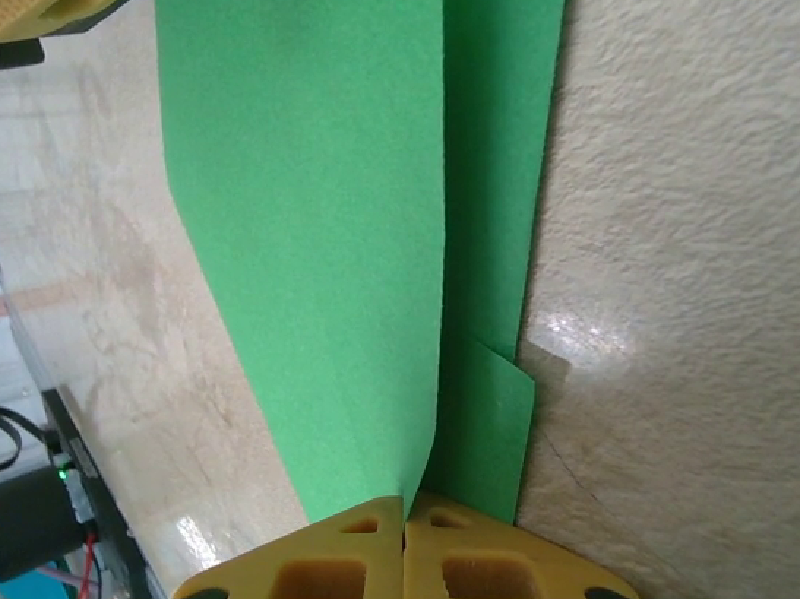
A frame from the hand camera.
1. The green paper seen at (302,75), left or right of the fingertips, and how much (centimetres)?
1.5 centimetres to the left
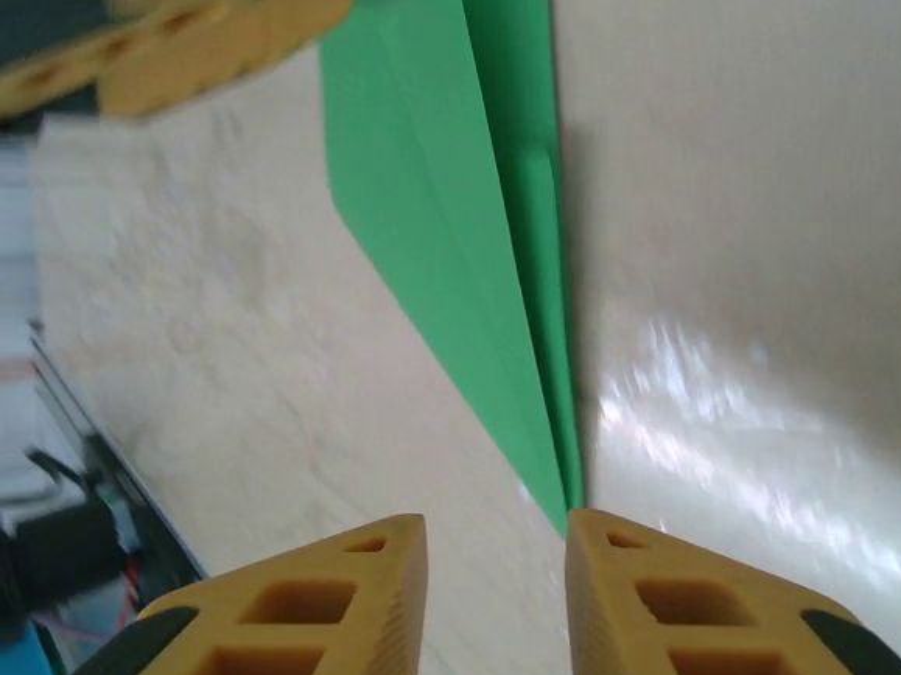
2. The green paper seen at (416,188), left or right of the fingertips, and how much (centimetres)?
2.5 centimetres to the left
